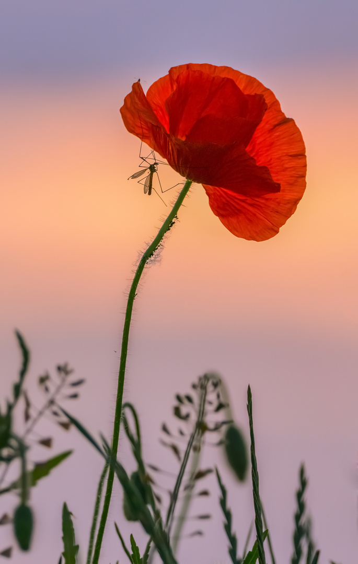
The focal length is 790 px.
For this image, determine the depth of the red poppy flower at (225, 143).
That's 0.276 metres.
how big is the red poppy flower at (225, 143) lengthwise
Probably 0.070 metres.
